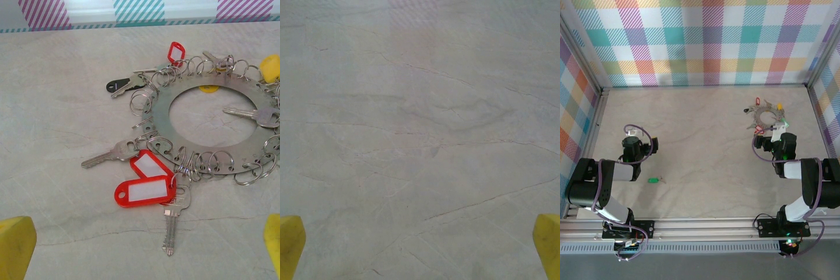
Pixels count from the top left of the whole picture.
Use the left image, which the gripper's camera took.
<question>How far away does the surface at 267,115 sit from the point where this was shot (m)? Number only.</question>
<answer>0.217</answer>
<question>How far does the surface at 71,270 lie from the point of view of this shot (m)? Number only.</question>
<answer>0.152</answer>
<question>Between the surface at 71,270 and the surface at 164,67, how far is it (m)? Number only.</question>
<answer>0.236</answer>
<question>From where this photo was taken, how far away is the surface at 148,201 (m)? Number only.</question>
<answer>0.172</answer>
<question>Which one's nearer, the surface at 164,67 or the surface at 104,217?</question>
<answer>surface at 104,217</answer>
